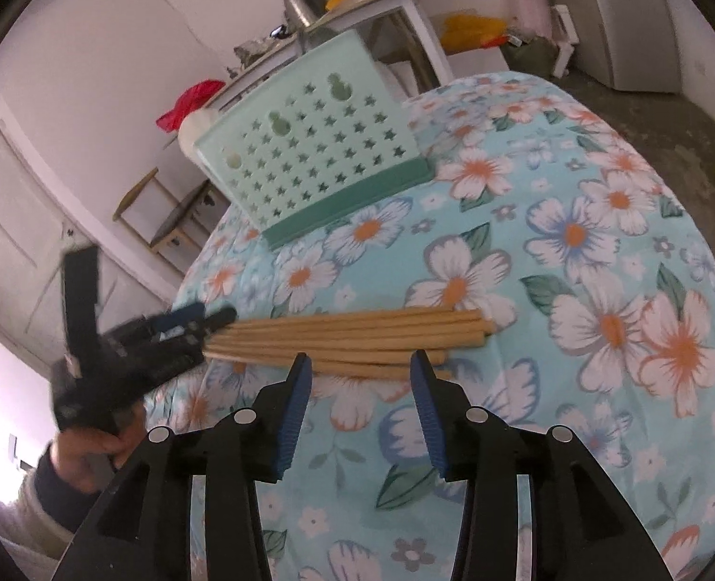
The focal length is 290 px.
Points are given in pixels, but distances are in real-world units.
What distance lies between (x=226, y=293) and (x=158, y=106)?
78.43 inches

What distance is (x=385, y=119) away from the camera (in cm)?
19.8

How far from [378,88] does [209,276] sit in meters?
0.278

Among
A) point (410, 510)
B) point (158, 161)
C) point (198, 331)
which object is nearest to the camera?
point (410, 510)

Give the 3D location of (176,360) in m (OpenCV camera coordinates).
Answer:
(-0.113, 0.044, 0.153)

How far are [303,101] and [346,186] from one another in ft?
0.275

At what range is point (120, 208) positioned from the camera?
1131 millimetres

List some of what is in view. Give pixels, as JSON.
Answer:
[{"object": "kettle", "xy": [303, 3]}, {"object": "fridge", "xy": [635, 28]}]

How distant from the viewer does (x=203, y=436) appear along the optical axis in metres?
0.069

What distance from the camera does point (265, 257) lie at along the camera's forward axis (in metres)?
0.287

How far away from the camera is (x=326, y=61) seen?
0.550 feet

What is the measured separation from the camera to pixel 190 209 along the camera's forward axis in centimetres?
121.5

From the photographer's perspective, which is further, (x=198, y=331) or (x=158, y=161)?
(x=158, y=161)

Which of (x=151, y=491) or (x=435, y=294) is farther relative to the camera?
(x=435, y=294)

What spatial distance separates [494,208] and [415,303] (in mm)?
86

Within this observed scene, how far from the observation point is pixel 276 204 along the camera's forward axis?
262 millimetres

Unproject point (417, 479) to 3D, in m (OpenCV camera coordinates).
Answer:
(0.025, 0.081, 0.105)

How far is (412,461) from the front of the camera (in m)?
0.112
